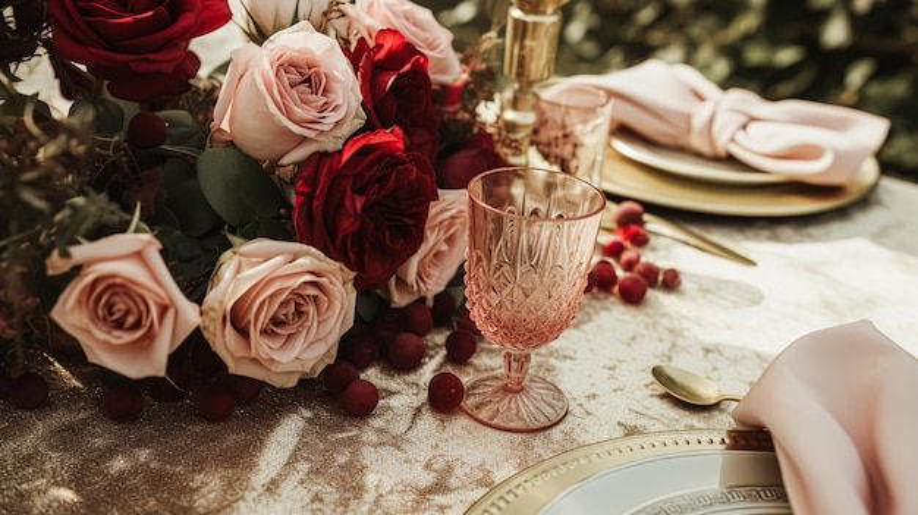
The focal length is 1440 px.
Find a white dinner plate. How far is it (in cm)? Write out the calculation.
Position in the image: (689, 163)
Opposite edges: (612, 143), (791, 181)
Size in pixels = √((791 - 612)² + (181 - 143)²) = 183 px
True size ≈ 17.5 cm
Distance = focal length · true size / size in pixels = 1440 · 17.5 / 183 = 137.7 cm
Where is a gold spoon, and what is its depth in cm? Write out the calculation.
Position in the image: (691, 386)
Opposite edges: (651, 371), (738, 401)
Size in pixels = √((738 - 651)² + (401 - 371)²) = 92 px
True size ≈ 6.7 cm
Distance = focal length · true size / size in pixels = 1440 · 6.7 / 92 = 104.9 cm
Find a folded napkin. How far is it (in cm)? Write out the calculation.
Position in the image: (742, 123)
Opposite edges: (569, 79), (874, 153)
Size in pixels = √((874 - 569)² + (153 - 79)²) = 314 px
True size ≈ 30.2 cm
Distance = focal length · true size / size in pixels = 1440 · 30.2 / 314 = 138.5 cm
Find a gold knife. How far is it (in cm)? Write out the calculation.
Position in the image: (681, 235)
Opposite edges: (606, 210), (755, 263)
Size in pixels = √((755 - 606)² + (263 - 210)²) = 158 px
True size ≈ 14.2 cm
Distance = focal length · true size / size in pixels = 1440 · 14.2 / 158 = 129.4 cm
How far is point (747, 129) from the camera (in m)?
1.382
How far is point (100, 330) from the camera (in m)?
0.913
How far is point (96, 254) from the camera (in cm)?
90.1
